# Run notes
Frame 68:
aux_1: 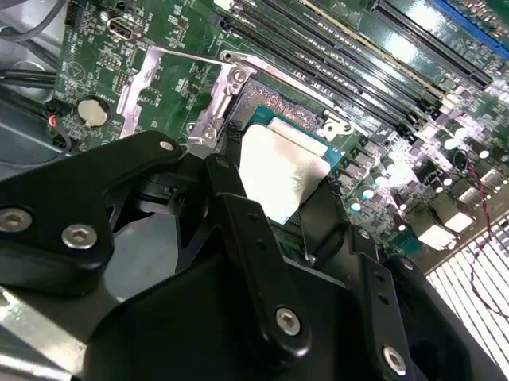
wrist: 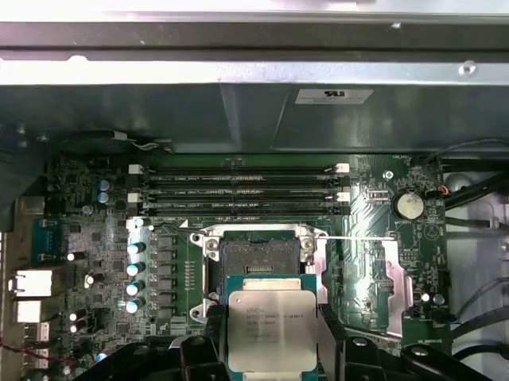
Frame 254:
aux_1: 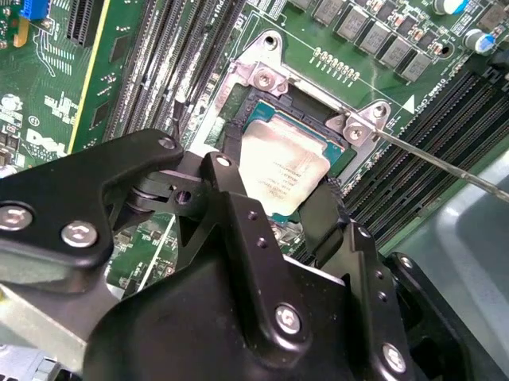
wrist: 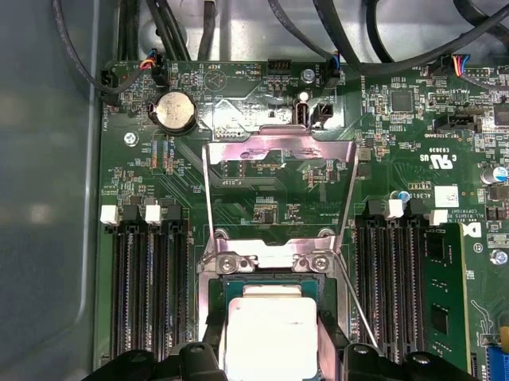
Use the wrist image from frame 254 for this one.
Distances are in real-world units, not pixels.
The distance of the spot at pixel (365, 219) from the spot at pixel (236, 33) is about 13.1 centimetres.
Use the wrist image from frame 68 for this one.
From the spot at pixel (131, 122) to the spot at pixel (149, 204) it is 7.2 centimetres.
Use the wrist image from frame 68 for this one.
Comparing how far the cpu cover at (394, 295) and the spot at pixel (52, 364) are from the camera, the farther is the spot at pixel (52, 364).
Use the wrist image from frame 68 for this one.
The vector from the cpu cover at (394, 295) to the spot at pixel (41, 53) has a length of 20.1 centimetres.
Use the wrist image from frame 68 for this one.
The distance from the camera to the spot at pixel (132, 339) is 22.9 centimetres.
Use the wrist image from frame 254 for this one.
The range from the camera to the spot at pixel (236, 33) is 18.9 centimetres.
